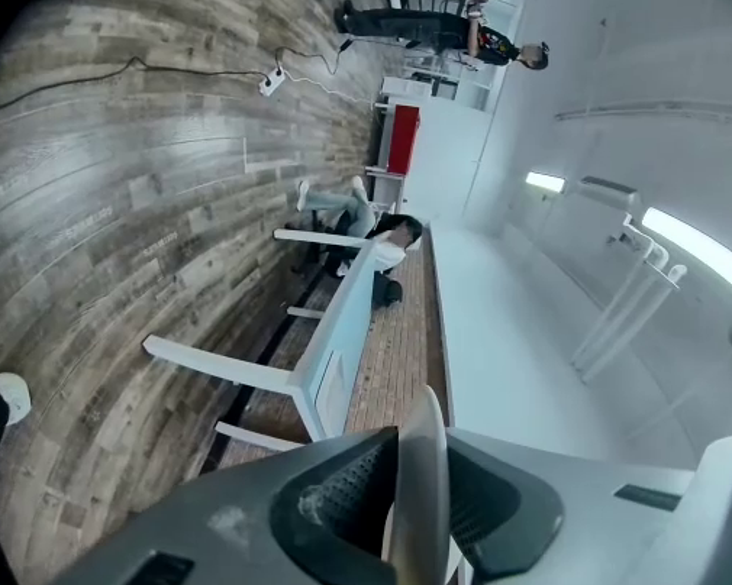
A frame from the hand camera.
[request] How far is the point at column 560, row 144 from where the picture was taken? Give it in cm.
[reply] About 276.7 cm from the camera.
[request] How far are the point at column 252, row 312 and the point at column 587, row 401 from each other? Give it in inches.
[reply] 110.3 in
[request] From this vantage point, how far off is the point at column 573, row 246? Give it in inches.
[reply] Close to 87.6 in.
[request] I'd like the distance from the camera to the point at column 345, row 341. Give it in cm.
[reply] I'd estimate 100.1 cm.
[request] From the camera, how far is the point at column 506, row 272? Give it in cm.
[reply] Somewhere near 300.7 cm.
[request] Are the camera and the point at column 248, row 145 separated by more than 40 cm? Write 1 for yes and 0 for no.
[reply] 1
